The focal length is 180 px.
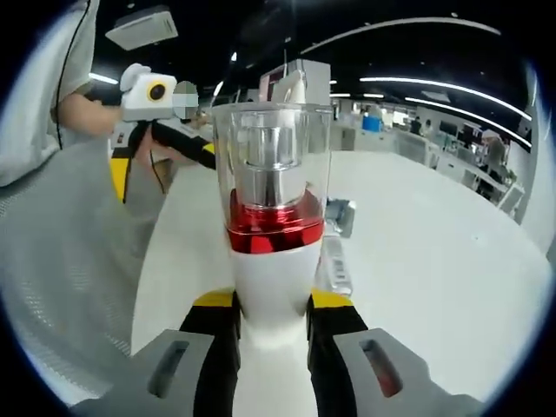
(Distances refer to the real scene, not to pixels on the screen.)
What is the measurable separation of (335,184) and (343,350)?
0.427 m

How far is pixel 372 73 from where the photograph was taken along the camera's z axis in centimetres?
333.5

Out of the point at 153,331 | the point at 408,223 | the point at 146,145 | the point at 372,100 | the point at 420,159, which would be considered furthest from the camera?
the point at 372,100

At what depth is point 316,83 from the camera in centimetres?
379.9

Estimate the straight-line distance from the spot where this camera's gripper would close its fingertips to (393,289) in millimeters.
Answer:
136

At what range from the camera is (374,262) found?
0.681ft

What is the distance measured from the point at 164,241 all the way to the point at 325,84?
508.0cm

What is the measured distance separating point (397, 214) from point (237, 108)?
0.369m

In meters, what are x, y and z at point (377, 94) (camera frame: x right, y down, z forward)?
(2.896, -3.252, 3.842)

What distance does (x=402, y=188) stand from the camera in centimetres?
43.8

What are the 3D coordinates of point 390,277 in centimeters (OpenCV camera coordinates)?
(14.2, 8.4, 18.2)

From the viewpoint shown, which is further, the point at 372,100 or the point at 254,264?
the point at 372,100

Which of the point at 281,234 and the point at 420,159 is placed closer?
the point at 281,234

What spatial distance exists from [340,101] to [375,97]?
3.487ft

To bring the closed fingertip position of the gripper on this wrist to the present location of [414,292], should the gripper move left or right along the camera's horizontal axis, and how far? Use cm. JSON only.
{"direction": "right", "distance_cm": 15.5}

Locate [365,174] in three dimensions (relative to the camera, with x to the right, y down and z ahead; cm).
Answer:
(28.5, -11.1, 52.3)

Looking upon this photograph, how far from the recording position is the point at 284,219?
6.5 cm

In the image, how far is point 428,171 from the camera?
2.131 feet

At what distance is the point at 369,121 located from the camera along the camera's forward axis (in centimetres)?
254.4

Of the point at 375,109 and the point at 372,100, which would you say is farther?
the point at 372,100

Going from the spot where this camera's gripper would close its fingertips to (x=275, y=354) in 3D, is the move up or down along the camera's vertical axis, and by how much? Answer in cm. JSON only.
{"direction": "down", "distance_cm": 6.5}

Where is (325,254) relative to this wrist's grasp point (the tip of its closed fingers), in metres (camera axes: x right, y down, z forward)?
(0.043, -0.006, 0.061)

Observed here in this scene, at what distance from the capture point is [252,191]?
0.062 meters

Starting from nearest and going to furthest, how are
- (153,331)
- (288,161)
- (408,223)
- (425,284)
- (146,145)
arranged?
(288,161) < (153,331) < (425,284) < (146,145) < (408,223)

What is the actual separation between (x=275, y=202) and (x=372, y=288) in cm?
18.0

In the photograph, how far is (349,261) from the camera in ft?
0.705
